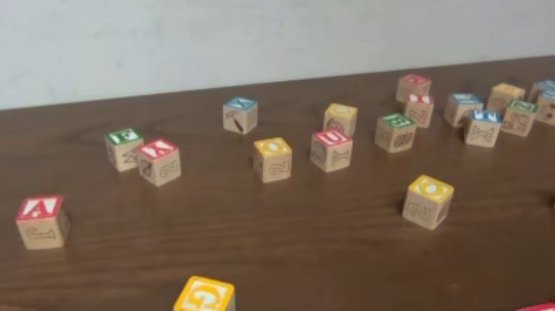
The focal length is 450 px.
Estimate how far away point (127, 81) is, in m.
0.60
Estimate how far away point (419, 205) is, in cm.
37.2
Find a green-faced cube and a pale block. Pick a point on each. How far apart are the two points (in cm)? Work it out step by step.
Green-faced cube: pixel (124, 141), depth ≈ 44.1 cm
Pale block: pixel (207, 302), depth ≈ 27.5 cm
Difference in the image plane ≈ 15.0 cm
Depth difference = 44.1 − 27.5 = 16.6 cm
Total distance = √(difference in the image plane² + depth difference²) = √(15.0² + 16.6²) = 22.4 cm
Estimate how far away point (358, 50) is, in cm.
65.9
